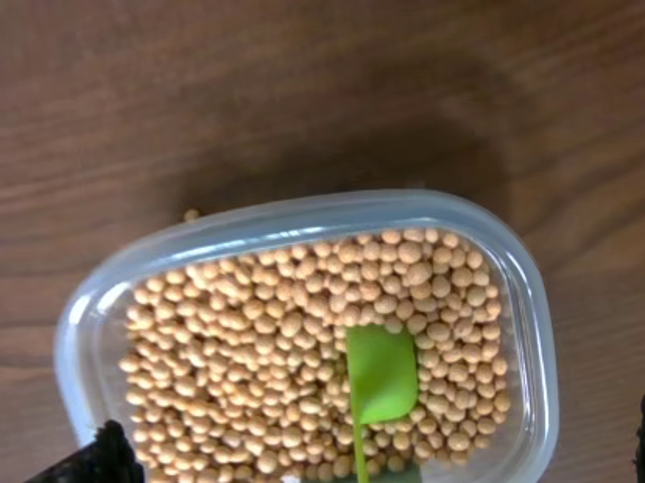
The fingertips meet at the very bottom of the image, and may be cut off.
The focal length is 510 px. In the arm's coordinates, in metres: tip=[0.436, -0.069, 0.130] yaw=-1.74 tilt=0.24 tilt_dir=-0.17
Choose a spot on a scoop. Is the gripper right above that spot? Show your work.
Scoop: at (380, 349)
Spot straight below the gripper: (372, 331)
Offset right in the image ~ 0.003 m
Offset up in the image ~ -0.007 m
Image right, in the arm's axes = (cos(yaw), sin(yaw)) = (cos(-1.74), sin(-1.74)) = (-0.168, -0.986)
Image up, in the arm's axes = (-sin(yaw), cos(yaw)) = (0.986, -0.168)
Move = offset right * image right + offset up * image up = 0.003 * (-0.168, -0.986) + (-0.007) * (0.986, -0.168) = (-0.007, -0.002) m
Target = tip + move = (0.436, -0.069) + (-0.007, -0.002) = (0.429, -0.071) m
Length of the move = sqrt((-0.007)**2 + (-0.002)**2) = 0.007 m
Lined up (within 0.02 m)? 0.007 < 0.02, so yes
